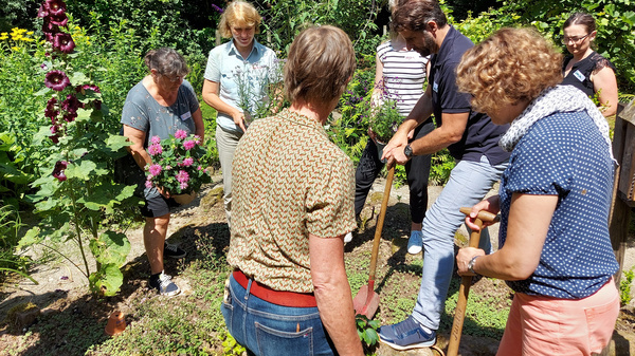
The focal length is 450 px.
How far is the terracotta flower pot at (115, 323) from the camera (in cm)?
307.5
